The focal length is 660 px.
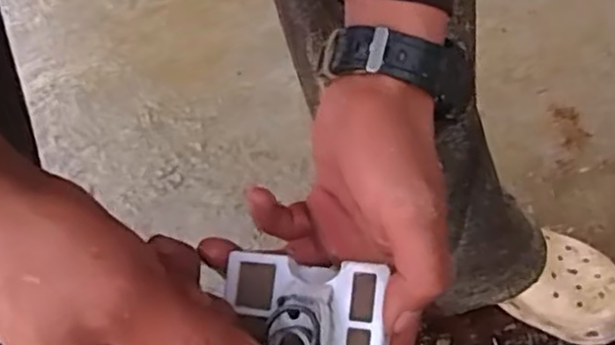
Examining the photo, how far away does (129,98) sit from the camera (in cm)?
104.8

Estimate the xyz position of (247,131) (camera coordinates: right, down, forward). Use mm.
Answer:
(-79, -57, 958)

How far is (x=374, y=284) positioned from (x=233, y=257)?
7.4cm

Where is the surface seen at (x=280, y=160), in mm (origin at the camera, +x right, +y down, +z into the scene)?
(-31, -15, 902)

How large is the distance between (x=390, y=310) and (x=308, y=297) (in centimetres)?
4.1

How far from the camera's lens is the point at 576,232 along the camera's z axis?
2.484 ft

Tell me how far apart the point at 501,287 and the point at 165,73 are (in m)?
0.646

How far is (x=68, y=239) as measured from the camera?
0.862 ft

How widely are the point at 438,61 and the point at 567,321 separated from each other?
1.475 feet

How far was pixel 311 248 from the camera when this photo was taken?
35.1 centimetres

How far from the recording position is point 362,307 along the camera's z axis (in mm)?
297

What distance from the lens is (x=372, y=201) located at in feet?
0.926

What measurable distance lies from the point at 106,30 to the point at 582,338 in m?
0.936

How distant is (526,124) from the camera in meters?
0.884

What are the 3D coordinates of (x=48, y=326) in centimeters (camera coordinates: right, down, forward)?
(-9.2, 5.6, 25.8)

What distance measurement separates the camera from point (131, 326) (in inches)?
10.17

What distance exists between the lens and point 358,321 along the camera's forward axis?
0.297 meters
